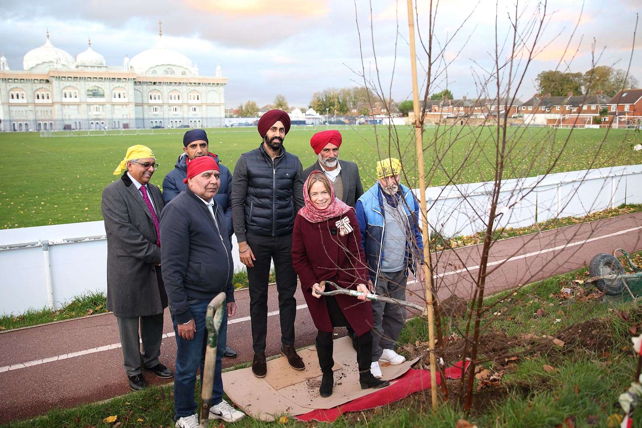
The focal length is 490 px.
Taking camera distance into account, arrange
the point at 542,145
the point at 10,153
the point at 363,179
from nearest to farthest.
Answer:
the point at 542,145 < the point at 363,179 < the point at 10,153

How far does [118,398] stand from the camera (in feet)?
14.0

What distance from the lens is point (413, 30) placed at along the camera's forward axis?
281 cm

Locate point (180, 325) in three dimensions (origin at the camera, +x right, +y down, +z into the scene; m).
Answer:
(-1.04, 0.83, 3.66)

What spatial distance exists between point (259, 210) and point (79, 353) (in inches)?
100

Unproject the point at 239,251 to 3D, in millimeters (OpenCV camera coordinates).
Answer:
(-771, 354, 4668)

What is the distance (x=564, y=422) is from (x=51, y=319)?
19.2 ft

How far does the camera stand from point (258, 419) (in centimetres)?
379

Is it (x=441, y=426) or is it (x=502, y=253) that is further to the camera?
(x=502, y=253)

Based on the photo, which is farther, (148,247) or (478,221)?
(478,221)

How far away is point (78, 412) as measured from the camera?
4023 millimetres

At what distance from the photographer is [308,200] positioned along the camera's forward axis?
4.12 meters

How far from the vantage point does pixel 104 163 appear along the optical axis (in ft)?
93.2

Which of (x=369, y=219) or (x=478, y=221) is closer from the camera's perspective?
(x=369, y=219)

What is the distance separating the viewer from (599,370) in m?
3.23

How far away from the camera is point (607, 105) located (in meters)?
3.98

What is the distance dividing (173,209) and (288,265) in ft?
5.08

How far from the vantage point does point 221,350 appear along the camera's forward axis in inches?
157

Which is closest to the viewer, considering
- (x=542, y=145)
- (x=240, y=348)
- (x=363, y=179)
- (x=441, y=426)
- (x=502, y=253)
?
(x=441, y=426)

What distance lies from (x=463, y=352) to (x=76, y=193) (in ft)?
58.6

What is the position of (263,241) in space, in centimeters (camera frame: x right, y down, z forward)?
(-56, 26, 479)

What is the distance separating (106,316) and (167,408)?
262 cm

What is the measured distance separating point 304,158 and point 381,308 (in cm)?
2476
